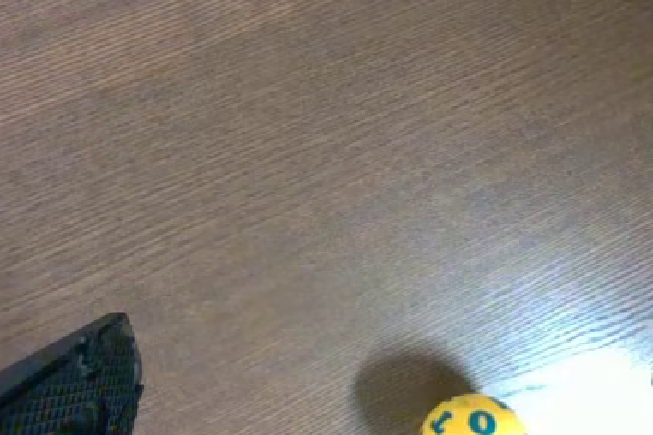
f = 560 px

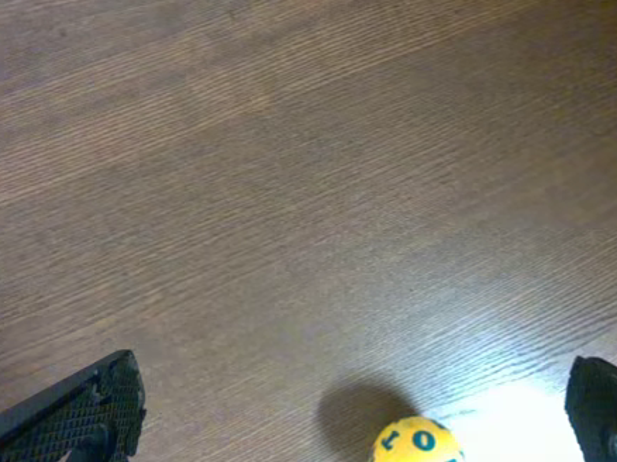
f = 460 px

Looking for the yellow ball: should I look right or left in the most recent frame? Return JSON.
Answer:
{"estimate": "right"}
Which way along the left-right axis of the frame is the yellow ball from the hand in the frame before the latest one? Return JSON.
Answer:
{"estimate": "right"}
